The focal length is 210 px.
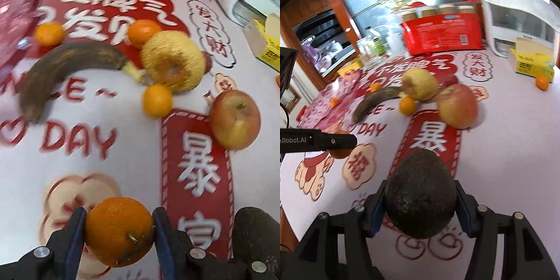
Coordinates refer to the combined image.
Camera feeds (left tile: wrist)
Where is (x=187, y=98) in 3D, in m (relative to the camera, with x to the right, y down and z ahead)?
(0.060, -0.052, 0.257)

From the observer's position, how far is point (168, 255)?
0.079 meters

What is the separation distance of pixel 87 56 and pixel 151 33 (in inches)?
3.34

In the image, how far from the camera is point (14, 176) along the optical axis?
16.0 centimetres

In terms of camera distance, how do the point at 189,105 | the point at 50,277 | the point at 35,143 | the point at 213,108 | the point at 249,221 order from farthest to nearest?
the point at 189,105, the point at 213,108, the point at 35,143, the point at 249,221, the point at 50,277

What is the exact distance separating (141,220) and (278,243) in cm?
11.7

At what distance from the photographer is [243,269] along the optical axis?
0.227ft

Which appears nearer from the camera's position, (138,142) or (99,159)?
(99,159)

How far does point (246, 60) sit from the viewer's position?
0.357 meters

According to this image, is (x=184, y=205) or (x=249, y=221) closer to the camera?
(x=249, y=221)

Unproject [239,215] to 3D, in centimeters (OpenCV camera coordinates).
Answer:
(8.5, 6.0, 15.4)

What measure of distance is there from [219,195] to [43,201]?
18.5 centimetres

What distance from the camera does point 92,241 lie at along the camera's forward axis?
0.320 feet

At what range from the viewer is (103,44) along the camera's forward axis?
215 millimetres

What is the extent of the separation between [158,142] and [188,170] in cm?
4.4

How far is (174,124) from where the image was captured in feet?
0.771

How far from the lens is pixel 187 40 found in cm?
19.7
